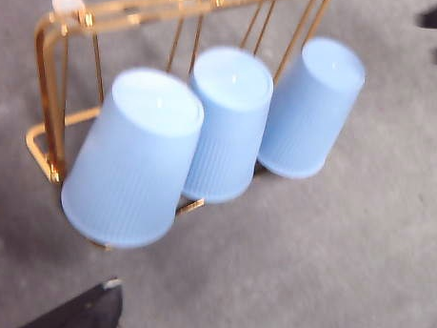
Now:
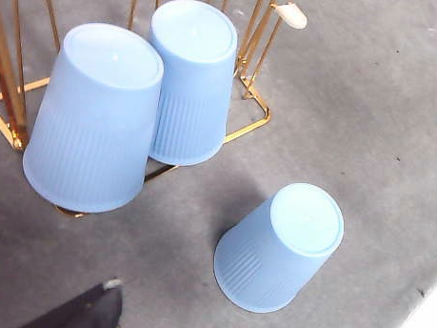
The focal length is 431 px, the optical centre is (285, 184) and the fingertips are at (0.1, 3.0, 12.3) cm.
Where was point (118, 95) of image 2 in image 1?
[159, 138]
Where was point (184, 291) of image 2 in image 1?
[207, 326]
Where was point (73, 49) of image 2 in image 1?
[121, 95]
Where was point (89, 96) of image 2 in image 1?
[132, 139]
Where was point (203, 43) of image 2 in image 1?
[242, 90]
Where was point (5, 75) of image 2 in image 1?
[51, 115]
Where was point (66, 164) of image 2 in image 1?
[104, 200]
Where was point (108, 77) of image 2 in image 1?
[151, 122]
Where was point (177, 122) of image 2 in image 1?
[211, 162]
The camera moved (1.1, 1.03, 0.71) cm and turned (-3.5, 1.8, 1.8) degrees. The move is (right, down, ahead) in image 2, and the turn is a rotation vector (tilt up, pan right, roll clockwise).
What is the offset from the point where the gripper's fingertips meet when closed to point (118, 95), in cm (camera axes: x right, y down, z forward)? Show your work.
Same point in image 1: (159, 138)
Lens distortion: small
Without the rotation = (159, 138) rotated by (3.5, -1.8, -1.8) degrees = (141, 115)
Parallax in x = 141 - 118 = 23 px
Pixels from centre = 141 - 285 = -144 px
Depth = (focal length * move right - pixels from centre * move ahead) / parallax = (431 * 1.1 - (-144) * 0.71) / 23 = (474.1 - (-102.24)) / 23 = 576.34 / 23 = 25.1 cm
Right of the camera = (x - centre x) * depth / focal length = (118 - 285) * 25.1 / 431 = -9.7 cm
Down from the camera = (y - centre y) * depth / focal length = (95 - 184) * 25.1 / 431 = -5.2 cm
Offset = (right, down, depth) - fingertips = (-9.7, -5.2, 25.1) - (0.1, 3.0, 12.3) = (-9.8, -8.2, 12.8) cm
Between the fingers? no
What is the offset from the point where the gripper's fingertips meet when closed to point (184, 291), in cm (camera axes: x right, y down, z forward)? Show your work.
Same point in image 1: (207, 326)
Lens distortion: small
Without the rotation = (207, 326) rotated by (3.5, -1.8, -1.8) degrees = (199, 301)
Parallax in x = 199 - 184 = 15 px
Pixels from centre = 199 - 285 = -86 px
Depth = (focal length * move right - pixels from centre * move ahead) / parallax = (431 * 1.1 - (-86) * 0.71) / 15 = (474.1 - (-61.06)) / 15 = 535.16 / 15 = 35.7 cm
Right of the camera = (x - centre x) * depth / focal length = (184 - 285) * 35.7 / 431 = -8.4 cm
Down from the camera = (y - centre y) * depth / focal length = (291 - 184) * 35.7 / 431 = 8.9 cm
Offset = (right, down, depth) - fingertips = (-8.4, 8.9, 35.7) - (0.1, 3.0, 12.3) = (-8.5, 5.9, 23.4) cm
Between the fingers? no
